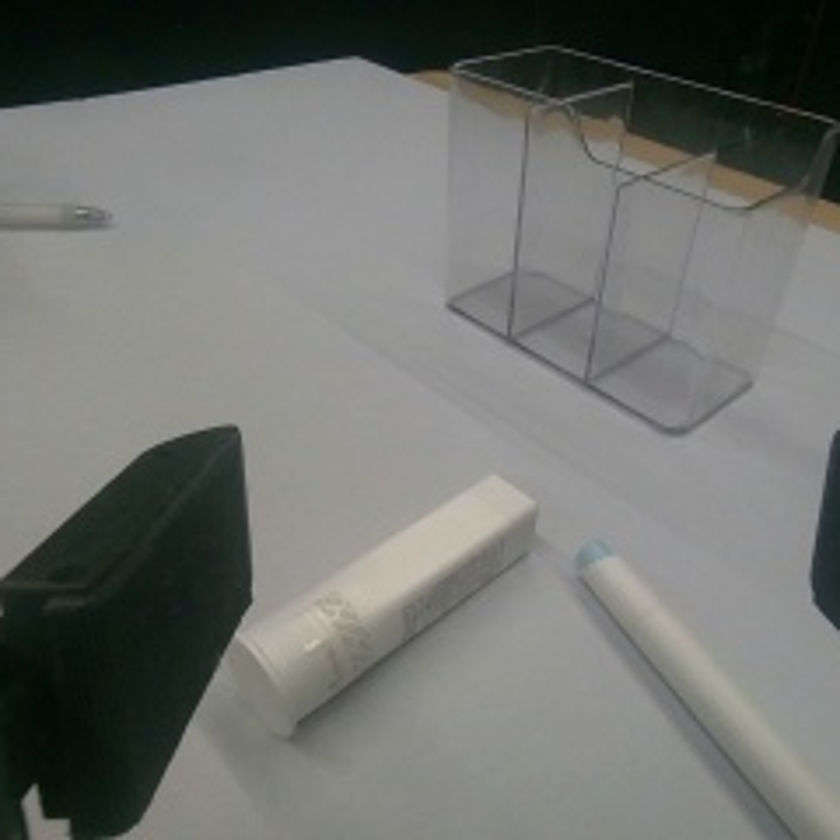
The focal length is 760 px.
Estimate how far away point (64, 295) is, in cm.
33.4
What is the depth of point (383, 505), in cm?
23.9
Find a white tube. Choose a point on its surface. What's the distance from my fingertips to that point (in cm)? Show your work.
Where the fingertips would meet: pixel (507, 464), depth ≈ 11.2 cm
White tube: pixel (386, 600), depth ≈ 18.3 cm
Ahead = object depth - fingertip depth = 18.3 - 11.2 = 7.1 cm
Right of the fingertips ≈ -2.3 cm
Down from the fingertips ≈ 3.7 cm
Distance = √(ahead² + right² + down²) = √(7.1² + (-2.3)² + 3.7²) = 8.3 cm
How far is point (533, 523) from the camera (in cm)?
21.8
